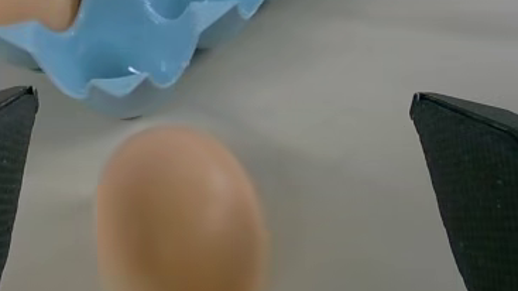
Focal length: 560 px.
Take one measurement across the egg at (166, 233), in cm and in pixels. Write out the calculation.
Real span ≈ 4.0 cm
Opposite edges: (96, 233), (266, 233)
Apparent span = 266 − 96 = 170 px
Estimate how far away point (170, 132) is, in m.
0.138
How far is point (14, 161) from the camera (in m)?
0.091
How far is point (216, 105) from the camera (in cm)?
19.7
